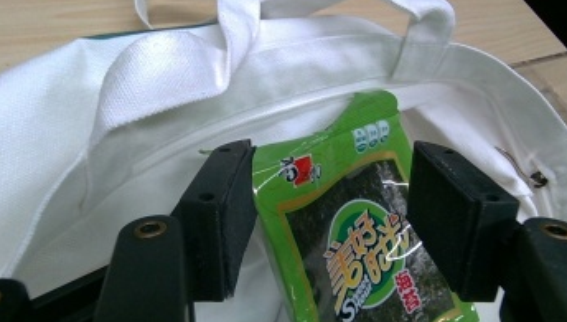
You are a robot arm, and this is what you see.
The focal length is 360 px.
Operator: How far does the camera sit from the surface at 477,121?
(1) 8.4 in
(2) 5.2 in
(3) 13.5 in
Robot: (1) 8.4 in
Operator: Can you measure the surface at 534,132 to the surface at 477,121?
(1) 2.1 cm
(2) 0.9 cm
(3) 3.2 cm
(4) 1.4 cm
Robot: (3) 3.2 cm
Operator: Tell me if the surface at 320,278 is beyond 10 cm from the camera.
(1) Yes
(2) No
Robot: (1) Yes
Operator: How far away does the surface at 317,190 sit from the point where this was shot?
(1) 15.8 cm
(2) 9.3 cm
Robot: (1) 15.8 cm
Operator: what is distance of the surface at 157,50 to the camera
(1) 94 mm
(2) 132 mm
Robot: (2) 132 mm
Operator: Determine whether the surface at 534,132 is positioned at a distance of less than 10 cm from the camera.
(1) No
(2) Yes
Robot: (1) No
